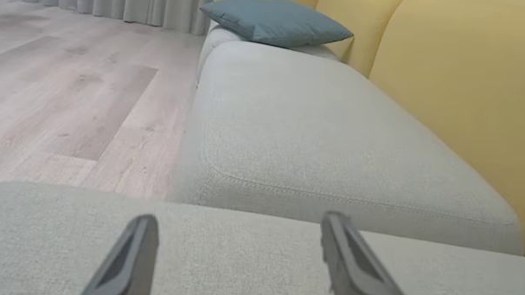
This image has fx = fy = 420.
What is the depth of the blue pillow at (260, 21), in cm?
174.0
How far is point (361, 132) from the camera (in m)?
0.774
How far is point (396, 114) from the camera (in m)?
1.002
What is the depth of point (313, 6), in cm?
263.4
